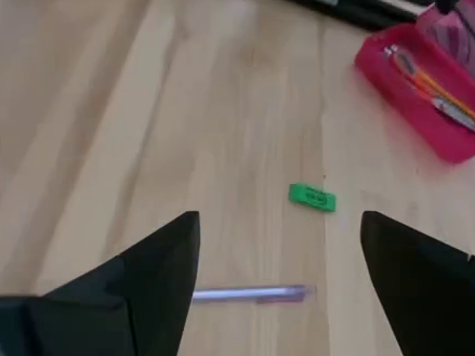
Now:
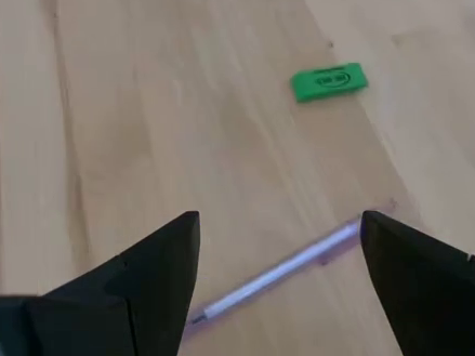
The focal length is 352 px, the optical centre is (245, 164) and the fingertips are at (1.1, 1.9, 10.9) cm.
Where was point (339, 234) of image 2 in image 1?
[276, 289]
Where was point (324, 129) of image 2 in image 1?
[296, 224]
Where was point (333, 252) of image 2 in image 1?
[267, 299]
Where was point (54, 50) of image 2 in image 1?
[158, 91]
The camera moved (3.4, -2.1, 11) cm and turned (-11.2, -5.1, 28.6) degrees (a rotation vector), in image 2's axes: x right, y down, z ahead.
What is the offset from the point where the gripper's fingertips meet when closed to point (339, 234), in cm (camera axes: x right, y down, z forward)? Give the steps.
Match in image 1: (276, 289)
Lens distortion: small
With the camera's turn undone = (276, 289) rotated by (11.2, 5.1, -28.6) degrees = (343, 183)
Disparity in y = 183 − 234 = -51 px
Pixels from centre = 183 − 164 = 19 px
Depth = (focal length × move down − pixels from centre × move ahead) ÷ disparity = (352 × (-2.1) − 19 × 11) ÷ (-51) = (-739.2 − 209) ÷ (-51) = -948.2 ÷ (-51) = 18.6 cm
Right of the camera = (x − centre x) × depth ÷ focal length = (339 − 245) × 18.6 ÷ 352 = 5.0 cm
Down from the camera = (y − centre y) × depth ÷ focal length = (234 − 164) × 18.6 ÷ 352 = 3.7 cm
From the fingertips = (right, down, depth) − fingertips = (5.0, 3.7, 18.6) − (1.1, 1.9, 10.9) = (3.9, 1.8, 7.7) cm
Between the fingers? no
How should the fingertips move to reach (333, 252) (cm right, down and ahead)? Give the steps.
Match in image 1: (267, 299)
Lens distortion: small
With the camera's turn undone = (267, 299) rotated by (11.2, 5.1, -28.6) degrees = (340, 196)
Disparity in y = 196 − 252 = -56 px
Pixels from centre = 196 − 164 = 32 px
Depth = (focal length × move down − pixels from centre × move ahead) ÷ disparity = (352 × (-2.1) − 32 × 11) ÷ (-56) = (-739.2 − 352) ÷ (-56) = -1091.2 ÷ (-56) = 19.5 cm
Right of the camera = (x − centre x) × depth ÷ focal length = (333 − 245) × 19.5 ÷ 352 = 4.9 cm
Down from the camera = (y − centre y) × depth ÷ focal length = (252 − 164) × 19.5 ÷ 352 = 4.9 cm
From the fingertips = (right, down, depth) − fingertips = (4.9, 4.9, 19.5) − (1.1, 1.9, 10.9) = (3.8, 3.0, 8.6) cm
Between the fingers? no
